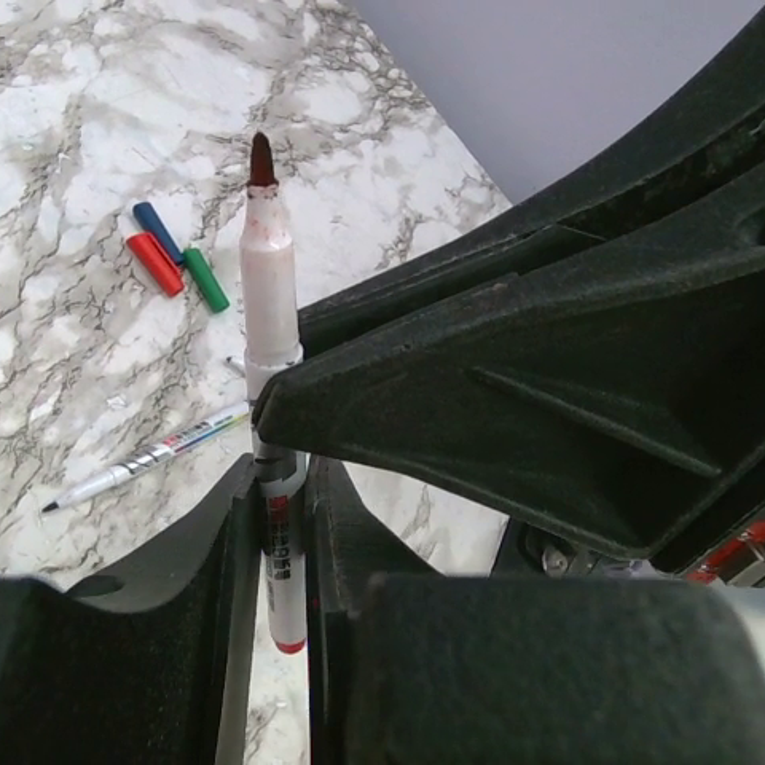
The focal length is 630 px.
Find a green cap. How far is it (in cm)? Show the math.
Location: (195, 262)
Opposite edges: (187, 248), (222, 309)
Apparent size = √((222 - 187)² + (309 - 248)²) = 70 px
Actual size ≈ 4.2 cm
Distance from the camera = focal length × actual size / apparent size = 630 × 4.2 / 70 = 37.8 cm
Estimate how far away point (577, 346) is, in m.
0.103
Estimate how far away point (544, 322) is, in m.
0.099
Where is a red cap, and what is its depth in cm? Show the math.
Location: (142, 246)
Opposite edges: (135, 235), (181, 290)
Apparent size = √((181 - 135)² + (290 - 235)²) = 72 px
Actual size ≈ 4.1 cm
Distance from the camera = focal length × actual size / apparent size = 630 × 4.1 / 72 = 35.9 cm
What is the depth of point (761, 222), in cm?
8.8
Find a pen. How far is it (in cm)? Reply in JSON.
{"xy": [160, 453], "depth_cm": 33.4}
